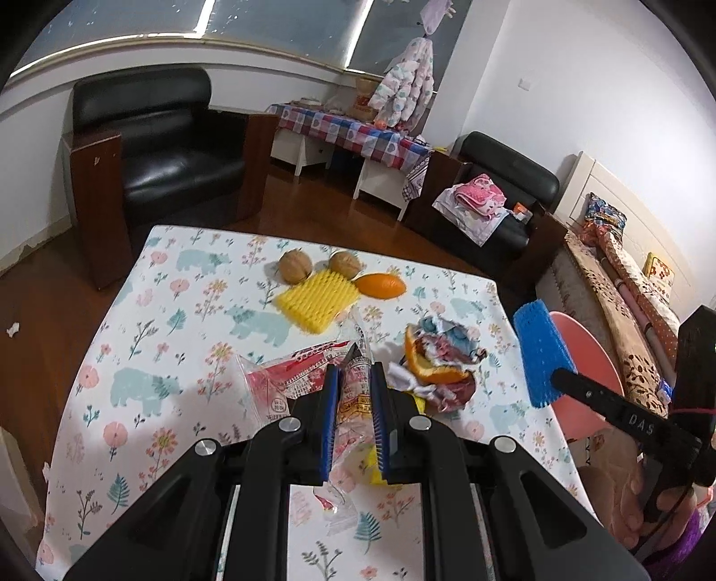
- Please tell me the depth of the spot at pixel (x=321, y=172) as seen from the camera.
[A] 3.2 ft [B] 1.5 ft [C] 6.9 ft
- C
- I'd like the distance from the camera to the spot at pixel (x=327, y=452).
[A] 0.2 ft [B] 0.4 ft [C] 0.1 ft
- A
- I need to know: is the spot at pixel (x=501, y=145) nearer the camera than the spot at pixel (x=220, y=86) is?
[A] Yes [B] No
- B
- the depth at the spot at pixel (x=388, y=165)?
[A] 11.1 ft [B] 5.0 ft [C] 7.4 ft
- B
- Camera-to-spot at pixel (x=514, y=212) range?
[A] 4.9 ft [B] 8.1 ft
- A
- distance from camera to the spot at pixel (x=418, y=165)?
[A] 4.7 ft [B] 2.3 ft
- A
